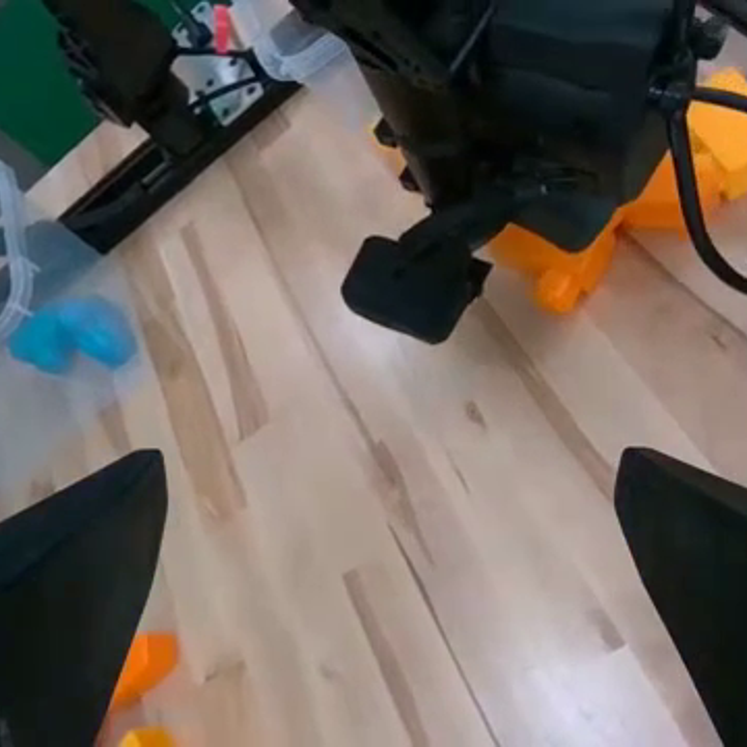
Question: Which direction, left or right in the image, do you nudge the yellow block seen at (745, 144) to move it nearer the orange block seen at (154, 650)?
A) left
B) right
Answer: A

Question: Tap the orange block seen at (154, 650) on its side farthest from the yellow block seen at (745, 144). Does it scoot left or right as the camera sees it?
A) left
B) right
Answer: B

